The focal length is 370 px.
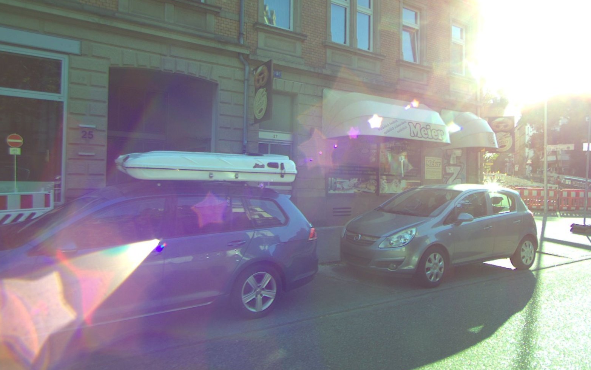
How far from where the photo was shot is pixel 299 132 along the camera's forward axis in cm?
1049

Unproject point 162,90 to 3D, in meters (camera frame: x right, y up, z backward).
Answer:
(-4.58, 3.13, -12.58)

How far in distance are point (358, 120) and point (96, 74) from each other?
21.0 ft

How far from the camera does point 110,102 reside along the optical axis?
1173cm

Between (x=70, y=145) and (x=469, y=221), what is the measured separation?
25.3ft

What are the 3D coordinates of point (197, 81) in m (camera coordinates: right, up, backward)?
(-2.93, 2.97, -10.90)

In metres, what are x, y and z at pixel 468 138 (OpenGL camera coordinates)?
(5.91, 1.53, -12.90)

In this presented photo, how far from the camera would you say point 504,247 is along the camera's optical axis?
670cm

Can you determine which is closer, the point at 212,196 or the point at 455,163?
the point at 212,196

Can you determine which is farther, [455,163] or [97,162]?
[455,163]

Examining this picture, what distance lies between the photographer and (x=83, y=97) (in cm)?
763

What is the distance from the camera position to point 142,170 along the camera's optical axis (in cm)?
364

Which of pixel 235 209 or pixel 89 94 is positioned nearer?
pixel 235 209

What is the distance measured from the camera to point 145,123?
1238 cm

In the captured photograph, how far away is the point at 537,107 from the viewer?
62359mm

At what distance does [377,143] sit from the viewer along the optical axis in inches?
552

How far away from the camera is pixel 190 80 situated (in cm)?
1124

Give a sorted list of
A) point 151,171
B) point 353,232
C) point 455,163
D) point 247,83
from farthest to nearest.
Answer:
point 455,163 → point 247,83 → point 353,232 → point 151,171

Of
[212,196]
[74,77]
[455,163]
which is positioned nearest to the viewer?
[212,196]

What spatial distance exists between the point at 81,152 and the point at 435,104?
453 inches

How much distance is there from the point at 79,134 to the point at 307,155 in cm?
575

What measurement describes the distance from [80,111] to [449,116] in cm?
1166

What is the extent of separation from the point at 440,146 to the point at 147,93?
10.7 metres
